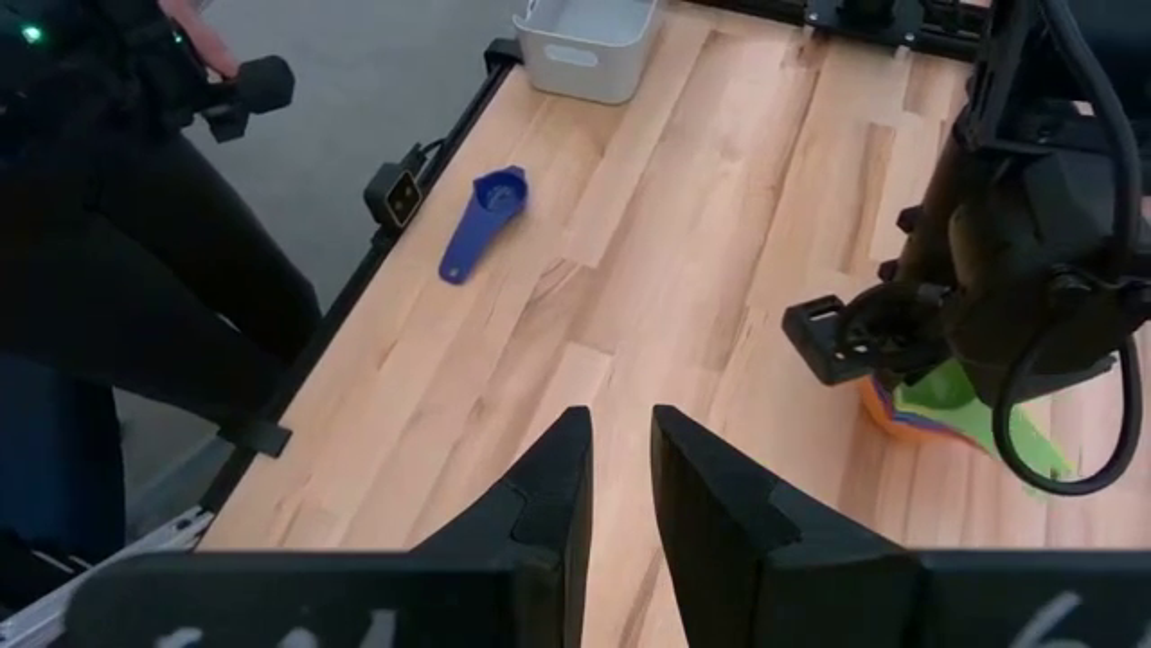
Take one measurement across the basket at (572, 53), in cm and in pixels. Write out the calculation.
Real size ≈ 13.2 cm
Edges: (524, 52), (648, 52)
Apparent size = 648 - 524 = 124 px
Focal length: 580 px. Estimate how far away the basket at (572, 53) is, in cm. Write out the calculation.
Depth = focal length · real size / apparent size = 580 · 13.2 / 124 = 61.7 cm
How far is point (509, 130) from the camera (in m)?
0.64
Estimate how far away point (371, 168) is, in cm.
173.8
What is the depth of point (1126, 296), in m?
0.21
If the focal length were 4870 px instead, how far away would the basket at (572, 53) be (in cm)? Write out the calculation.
Depth = focal length · real size / apparent size = 4870 · 13.2 / 124 = 518.4 cm
